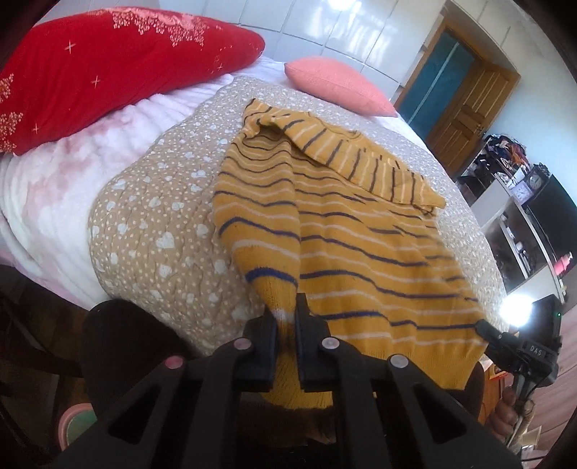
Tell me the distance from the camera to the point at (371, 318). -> 16.4 cm
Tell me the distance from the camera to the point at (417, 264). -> 24.1 cm
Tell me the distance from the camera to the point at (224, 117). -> 34.8 cm
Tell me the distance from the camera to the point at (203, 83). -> 46.0 cm
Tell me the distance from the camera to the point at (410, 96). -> 233.0 cm
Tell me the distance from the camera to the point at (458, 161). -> 201.3 cm
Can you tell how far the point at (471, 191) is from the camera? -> 174.9 cm
